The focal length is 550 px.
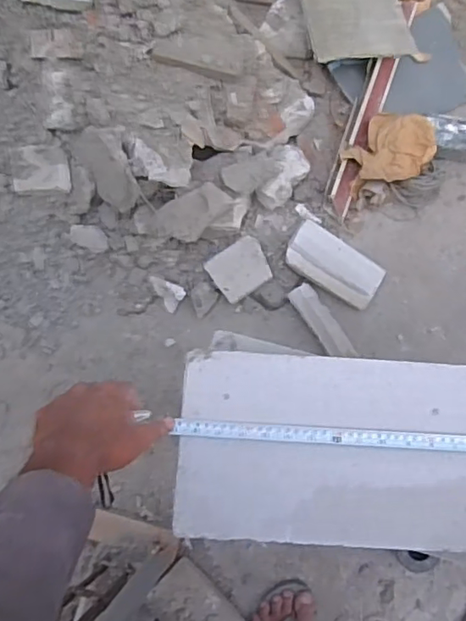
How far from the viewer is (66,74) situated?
1024mm

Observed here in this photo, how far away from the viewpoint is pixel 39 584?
364 mm

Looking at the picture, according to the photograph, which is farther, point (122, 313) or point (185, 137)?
point (122, 313)

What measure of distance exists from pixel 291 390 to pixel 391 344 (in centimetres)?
55.8

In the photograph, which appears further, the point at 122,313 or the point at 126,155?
the point at 122,313

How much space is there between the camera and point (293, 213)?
1.15 m

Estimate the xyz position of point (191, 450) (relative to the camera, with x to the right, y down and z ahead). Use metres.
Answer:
(-0.044, 0.152, 0.613)

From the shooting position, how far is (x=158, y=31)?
0.96 m

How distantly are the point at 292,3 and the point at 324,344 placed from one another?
702 mm

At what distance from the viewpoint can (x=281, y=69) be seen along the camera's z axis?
115.0 centimetres

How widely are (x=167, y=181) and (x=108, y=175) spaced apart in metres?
0.11

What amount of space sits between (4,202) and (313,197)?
0.59 meters

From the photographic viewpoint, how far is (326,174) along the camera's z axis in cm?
114.3

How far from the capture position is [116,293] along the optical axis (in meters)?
1.16

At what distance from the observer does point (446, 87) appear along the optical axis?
1202mm

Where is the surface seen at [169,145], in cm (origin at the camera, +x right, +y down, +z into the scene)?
(-11.1, -29.7, 101.2)

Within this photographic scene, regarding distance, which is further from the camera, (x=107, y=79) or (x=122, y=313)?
(x=122, y=313)

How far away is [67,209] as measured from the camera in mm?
1084

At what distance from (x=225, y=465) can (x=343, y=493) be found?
0.13 m

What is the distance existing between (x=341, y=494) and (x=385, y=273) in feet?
1.97

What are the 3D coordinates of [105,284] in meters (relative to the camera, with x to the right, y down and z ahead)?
(-0.253, -0.054, 1.157)
